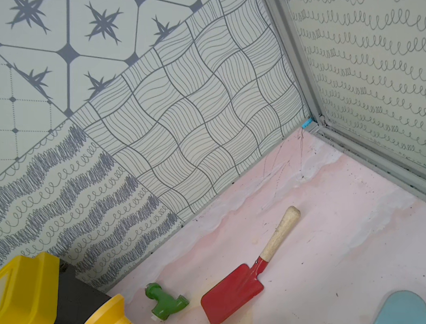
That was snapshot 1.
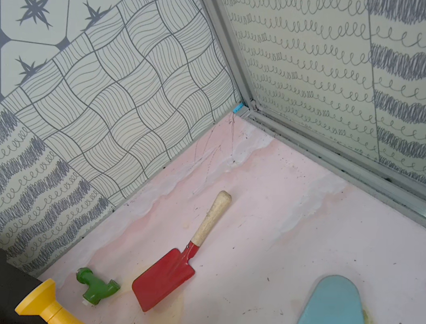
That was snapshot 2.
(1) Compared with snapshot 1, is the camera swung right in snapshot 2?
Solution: yes
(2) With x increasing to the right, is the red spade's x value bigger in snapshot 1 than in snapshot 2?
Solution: yes
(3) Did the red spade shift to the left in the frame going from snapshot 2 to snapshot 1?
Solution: no
